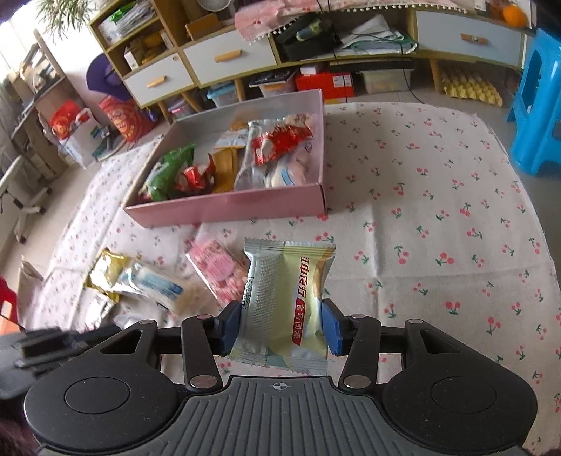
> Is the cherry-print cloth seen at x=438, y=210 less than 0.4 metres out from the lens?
Yes
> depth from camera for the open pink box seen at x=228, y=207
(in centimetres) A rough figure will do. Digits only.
27
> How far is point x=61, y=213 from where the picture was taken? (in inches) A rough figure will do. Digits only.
50
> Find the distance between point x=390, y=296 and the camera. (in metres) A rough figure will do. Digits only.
0.20
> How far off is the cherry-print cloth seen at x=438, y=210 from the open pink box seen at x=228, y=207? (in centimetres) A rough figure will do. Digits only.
22
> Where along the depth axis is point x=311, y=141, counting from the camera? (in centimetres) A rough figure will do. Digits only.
31
